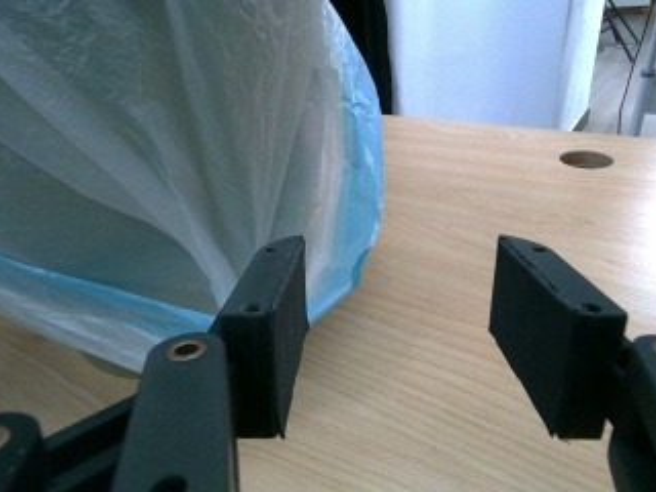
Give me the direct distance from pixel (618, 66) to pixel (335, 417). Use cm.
374.2 centimetres.
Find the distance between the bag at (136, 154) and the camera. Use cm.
16.5 centimetres.
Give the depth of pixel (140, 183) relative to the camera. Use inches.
6.6 inches.
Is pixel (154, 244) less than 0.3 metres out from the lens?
Yes.
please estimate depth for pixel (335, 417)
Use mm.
214 millimetres.
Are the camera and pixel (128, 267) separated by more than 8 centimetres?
Yes.
